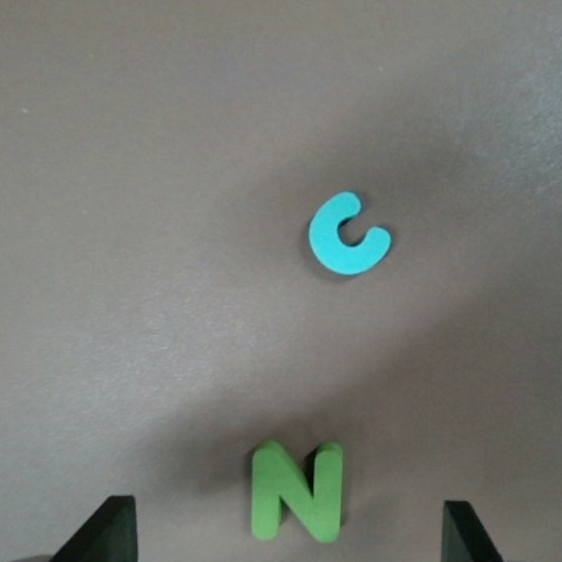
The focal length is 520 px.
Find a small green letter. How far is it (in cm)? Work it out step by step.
Position in the image: (278, 477)
Endpoints: (253, 490), (340, 493)
Size in pixels = √((340 − 253)² + (493 − 490)²) = 87 px
Actual size ≈ 2.9 cm
Depth = focal length × actual size ÷ size in pixels = 520 × 2.9 ÷ 87 = 17.3 cm
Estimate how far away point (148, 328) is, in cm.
17.5
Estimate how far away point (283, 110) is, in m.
0.167
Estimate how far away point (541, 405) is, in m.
0.175
